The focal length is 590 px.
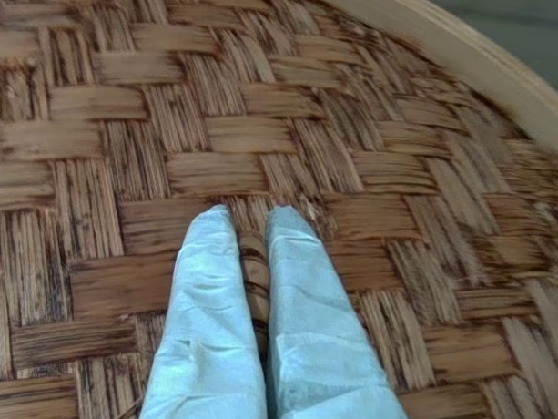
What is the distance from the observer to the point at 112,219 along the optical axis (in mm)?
143

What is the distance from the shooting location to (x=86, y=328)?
0.127 m

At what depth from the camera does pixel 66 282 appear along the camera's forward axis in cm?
13.2

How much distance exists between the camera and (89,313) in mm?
129

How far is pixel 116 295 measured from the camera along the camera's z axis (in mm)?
133

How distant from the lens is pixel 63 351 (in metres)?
0.124

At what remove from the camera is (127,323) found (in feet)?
0.426
